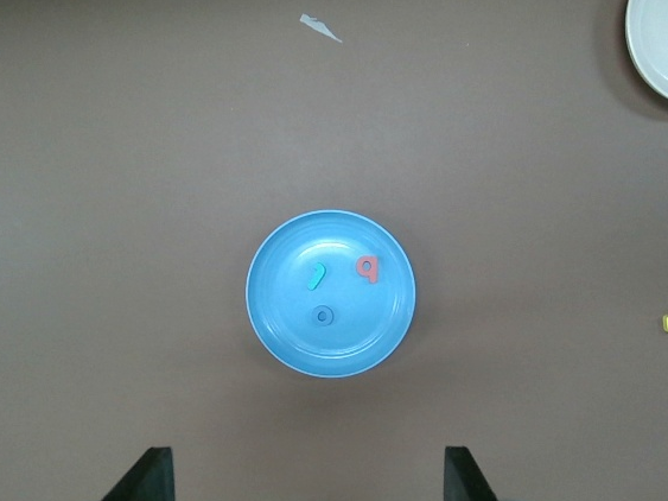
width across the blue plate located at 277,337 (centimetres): 20
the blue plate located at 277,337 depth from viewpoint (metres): 0.55
